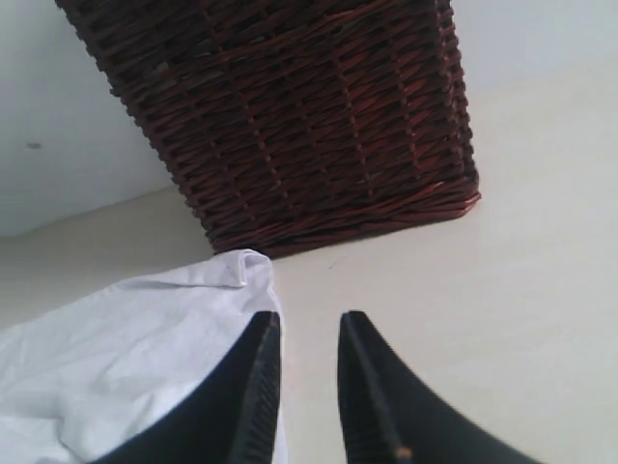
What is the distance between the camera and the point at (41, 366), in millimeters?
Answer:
Roughly 472 millimeters
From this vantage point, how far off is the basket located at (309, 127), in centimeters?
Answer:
Roughly 41 centimeters
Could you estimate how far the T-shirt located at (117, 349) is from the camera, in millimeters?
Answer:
Roughly 459 millimeters
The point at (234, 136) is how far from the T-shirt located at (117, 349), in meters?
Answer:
Roughly 0.23 meters
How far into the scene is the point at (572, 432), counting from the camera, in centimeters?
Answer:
Roughly 27 centimeters
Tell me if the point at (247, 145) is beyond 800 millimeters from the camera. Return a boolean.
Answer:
False
